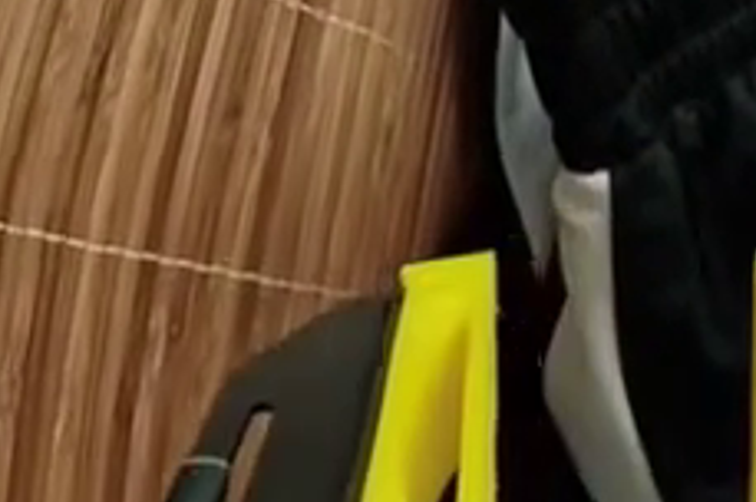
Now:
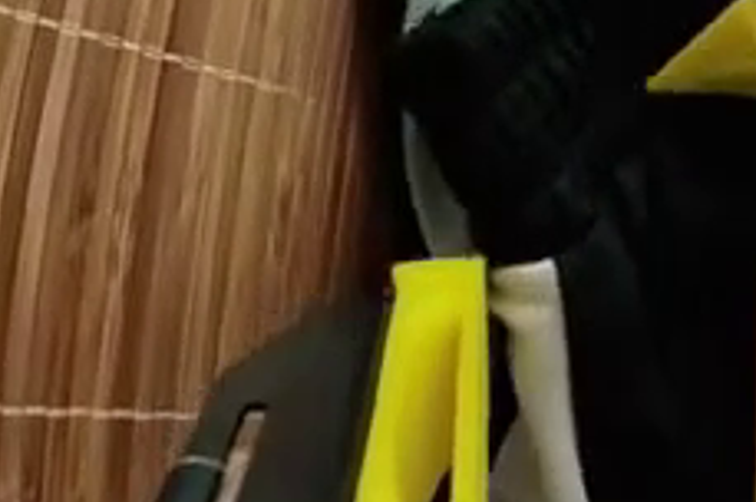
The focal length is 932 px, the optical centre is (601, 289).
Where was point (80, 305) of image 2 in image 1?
[226, 185]
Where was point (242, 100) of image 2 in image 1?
[359, 47]
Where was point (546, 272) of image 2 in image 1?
[601, 184]
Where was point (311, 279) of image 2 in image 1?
[407, 195]
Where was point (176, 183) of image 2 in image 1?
[306, 103]
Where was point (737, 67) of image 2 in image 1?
moved
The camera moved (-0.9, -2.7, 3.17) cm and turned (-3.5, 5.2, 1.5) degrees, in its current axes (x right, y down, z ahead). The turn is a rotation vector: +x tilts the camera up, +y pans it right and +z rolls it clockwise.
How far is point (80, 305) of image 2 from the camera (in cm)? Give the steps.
Match in image 1: (226, 185)
Lens distortion: too large to triangulate
Depth ~ 11.4 cm
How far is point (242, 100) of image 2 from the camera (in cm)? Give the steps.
Match in image 1: (359, 47)
Lens distortion: too large to triangulate
Depth ~ 13.3 cm
